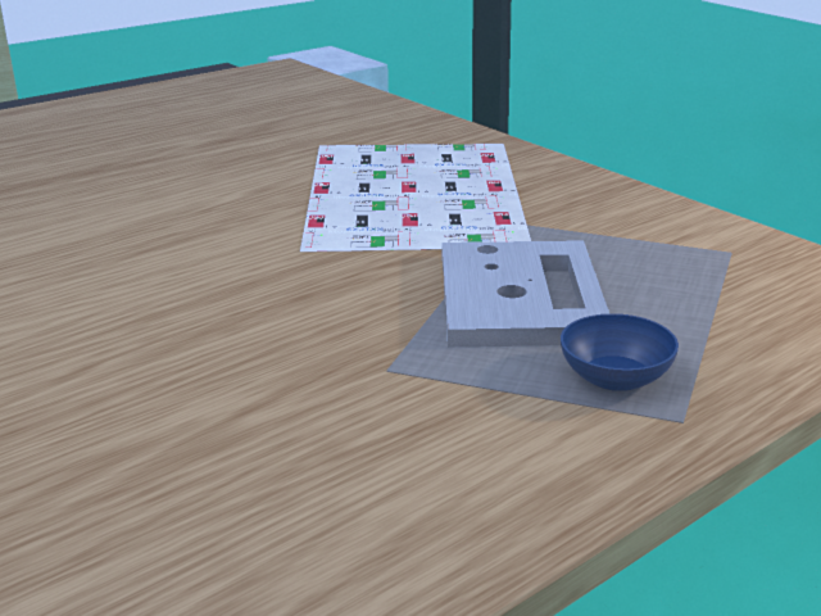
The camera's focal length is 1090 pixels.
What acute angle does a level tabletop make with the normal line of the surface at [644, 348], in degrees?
42
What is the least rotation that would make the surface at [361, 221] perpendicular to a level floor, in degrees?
90
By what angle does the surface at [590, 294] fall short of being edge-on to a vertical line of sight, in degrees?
90
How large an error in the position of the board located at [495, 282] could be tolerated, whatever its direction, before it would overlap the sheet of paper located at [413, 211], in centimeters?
2.1
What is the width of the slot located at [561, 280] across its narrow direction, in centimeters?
2.6
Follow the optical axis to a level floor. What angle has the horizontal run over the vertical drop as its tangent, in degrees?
63
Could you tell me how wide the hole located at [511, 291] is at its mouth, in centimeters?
2.4
